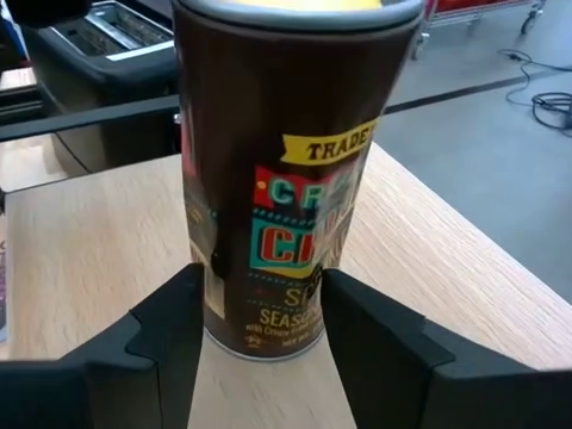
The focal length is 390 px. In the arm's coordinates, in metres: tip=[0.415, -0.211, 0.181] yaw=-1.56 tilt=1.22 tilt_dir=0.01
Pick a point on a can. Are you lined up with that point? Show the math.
Can: pixel (290, 67)
Where the gripper would land if it went straight down: (261, 346)
Error right in the image ≈ 0.000 m
Error up in the image ≈ -0.006 m (as if seen from straight overhead; perspective puts the point's pixel above the landing spot)
Image right, in the arm's axes = (cos(yaw), sin(yaw)) = (cos(-1.56), sin(-1.56)) = (0.011, -1.000)
Image up, in the arm's axes = (-sin(yaw), cos(yaw)) = (1.000, 0.011)
Move = error right × image right + error up × image up = 0.000 × (0.011, -1.000) + (-0.006) × (1.000, 0.011) = (-0.006, 0.000) m
Goal = tip + move = (0.415, -0.211) + (-0.006, 0.000) = (0.409, -0.211) m
Distance to move = √((-0.006)² + 0.000²) = 0.006 m
Lined up (within 0.02 m)? 0.006 < 0.02, so yes
